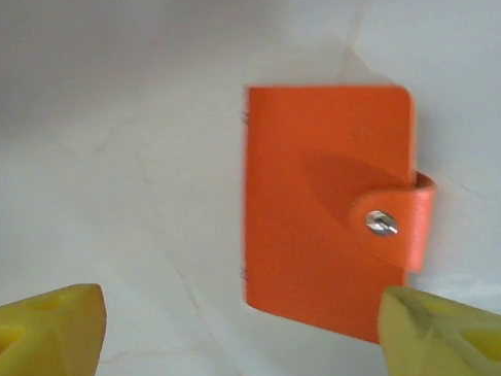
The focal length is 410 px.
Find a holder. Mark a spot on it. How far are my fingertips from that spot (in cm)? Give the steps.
Where the fingertips would meet: at (243, 304), depth ≈ 9.4 cm
Holder: at (327, 206), depth ≈ 16.3 cm
Ahead = object depth − fingertip depth = 16.3 − 9.4 = 6.9 cm
Right of the fingertips ≈ 3.5 cm
Down from the fingertips ≈ -1.5 cm
Straight-line distance = √(ahead² + right² + down²) = √(6.9² + 3.5² + (-1.5)²) = 7.9 cm
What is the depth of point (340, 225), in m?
0.161
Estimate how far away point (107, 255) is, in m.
0.259
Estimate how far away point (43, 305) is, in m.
0.079
